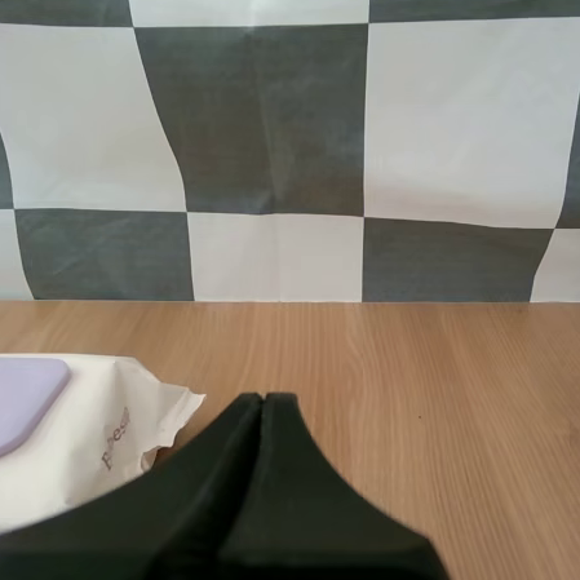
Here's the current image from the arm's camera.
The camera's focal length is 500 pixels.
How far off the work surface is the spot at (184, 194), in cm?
9.6 centimeters
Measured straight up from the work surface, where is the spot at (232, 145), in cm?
14.1 centimeters
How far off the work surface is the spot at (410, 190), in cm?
10.6 centimeters
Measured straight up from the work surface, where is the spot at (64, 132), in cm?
14.9 centimeters
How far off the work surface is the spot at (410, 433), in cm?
0.0 centimeters
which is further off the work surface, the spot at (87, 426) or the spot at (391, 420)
the spot at (87, 426)
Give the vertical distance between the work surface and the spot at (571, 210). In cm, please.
9.3 centimeters
